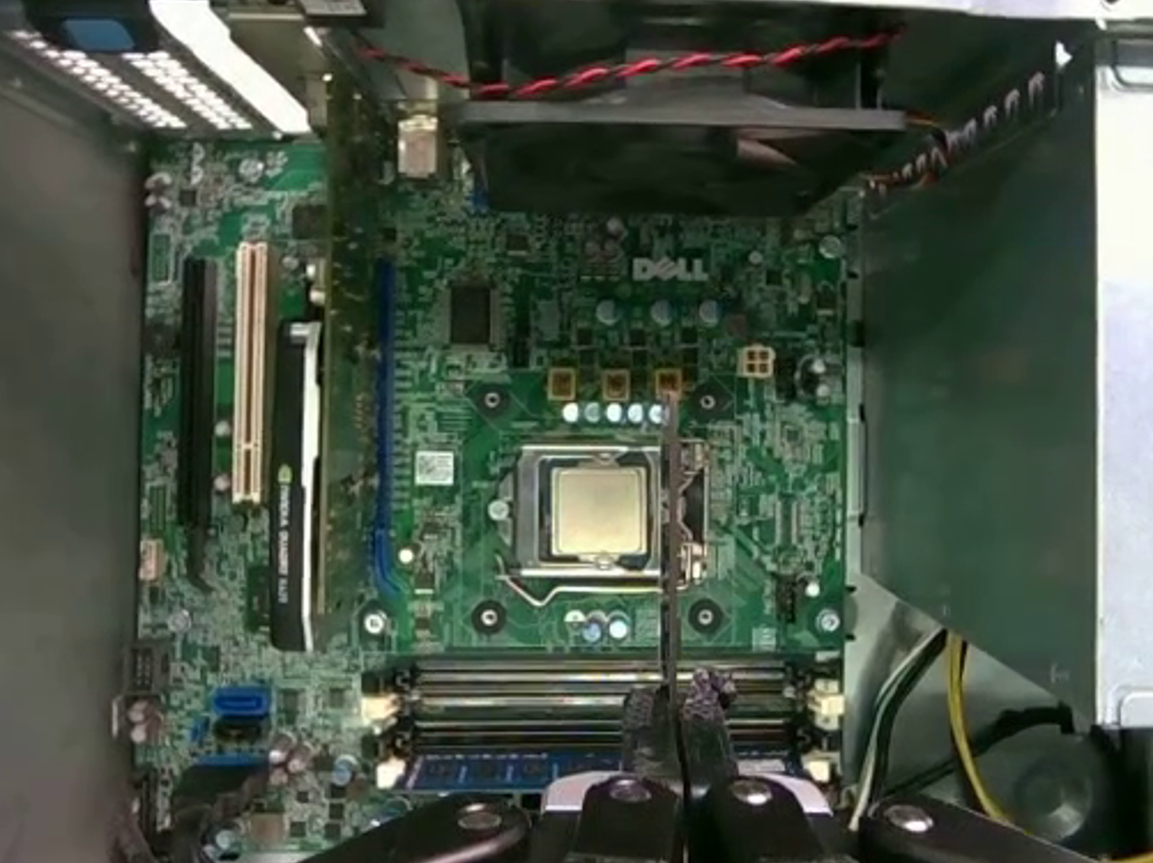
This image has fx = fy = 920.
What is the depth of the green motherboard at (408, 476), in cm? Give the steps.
Physical span: about 24.3 cm
Edges: (143, 466), (844, 495)
Apparent span = sqrt((844 - 143)^2 + (495 - 466)^2) = 702 px
Depth = focal length * physical span / apparent span = 920 * 24.3 / 702 = 31.8 cm
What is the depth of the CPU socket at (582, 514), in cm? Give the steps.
Physical span: about 4.6 cm
Edges: (582, 445), (582, 578)
Apparent span = 578 - 445 = 133 px
Depth = focal length * physical span / apparent span = 920 * 4.6 / 133 = 31.8 cm
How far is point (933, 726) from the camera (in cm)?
33.4
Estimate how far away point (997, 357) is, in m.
0.23
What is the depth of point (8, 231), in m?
0.24
